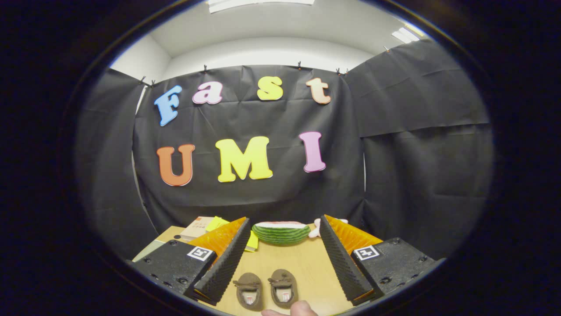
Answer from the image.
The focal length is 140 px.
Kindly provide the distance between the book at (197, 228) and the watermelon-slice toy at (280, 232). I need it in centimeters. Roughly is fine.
45 cm

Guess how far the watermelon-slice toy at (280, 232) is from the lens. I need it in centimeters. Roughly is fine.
60 cm

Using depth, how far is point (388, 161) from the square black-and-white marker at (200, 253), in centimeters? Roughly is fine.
108 cm

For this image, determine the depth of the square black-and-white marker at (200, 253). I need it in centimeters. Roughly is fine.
6 cm

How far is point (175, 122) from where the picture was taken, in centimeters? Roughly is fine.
80 cm

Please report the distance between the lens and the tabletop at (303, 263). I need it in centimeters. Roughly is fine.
47 cm

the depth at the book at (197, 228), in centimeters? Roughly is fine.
59 cm

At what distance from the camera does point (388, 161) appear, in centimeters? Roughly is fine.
81 cm

